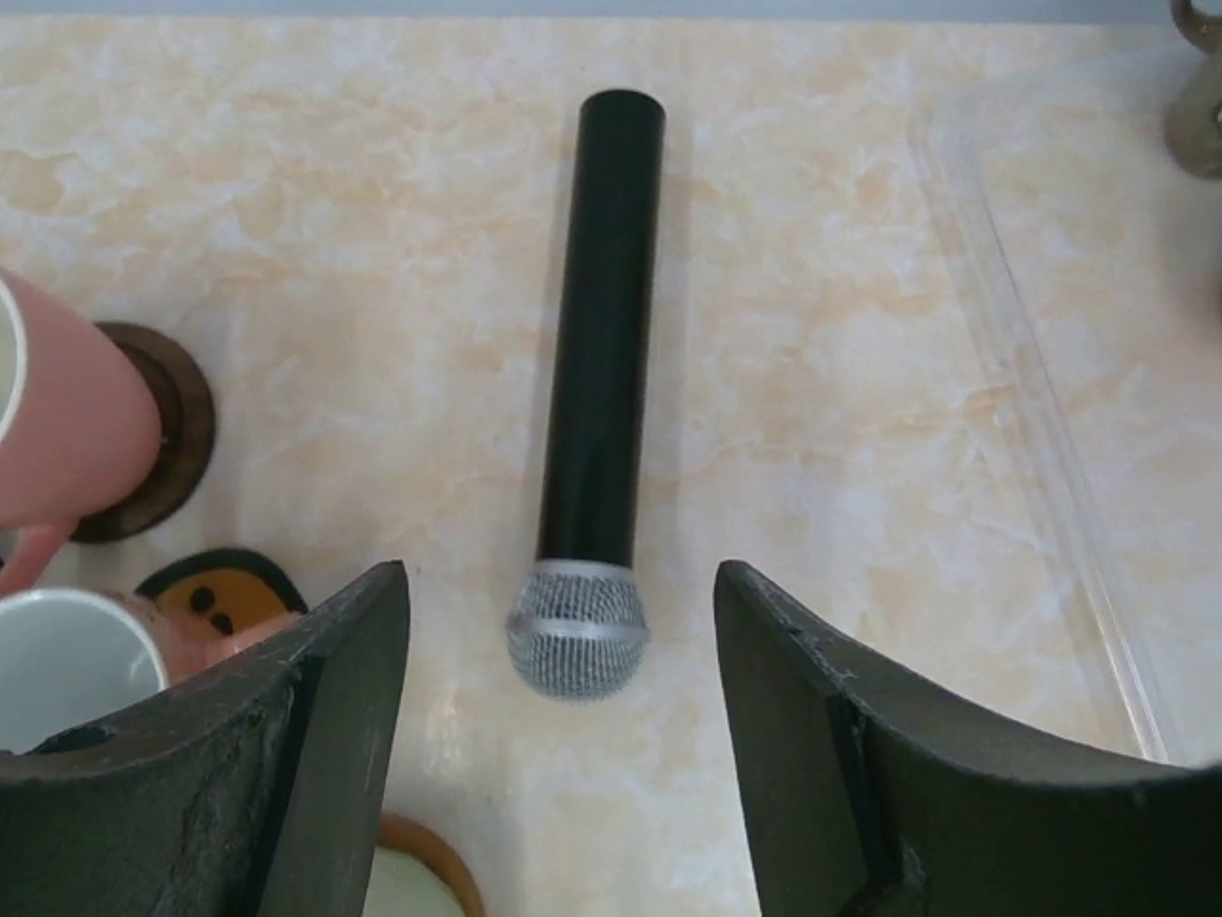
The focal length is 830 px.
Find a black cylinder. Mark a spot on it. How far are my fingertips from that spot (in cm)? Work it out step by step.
Where the fingertips would meet: pixel (562, 578), depth ≈ 14.9 cm
Black cylinder: pixel (604, 329), depth ≈ 30.6 cm
Forward = object depth - fingertip depth = 30.6 - 14.9 = 15.7 cm
Right of the fingertips ≈ 1.1 cm
Down from the fingertips ≈ -7.0 cm
Straight-line distance = √(forward² + right² + down²) = √(15.7² + 1.1² + (-7.0)²) = 17.2 cm
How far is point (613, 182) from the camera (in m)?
0.32
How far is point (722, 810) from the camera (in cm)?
31.0
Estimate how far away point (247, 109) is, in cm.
35.6
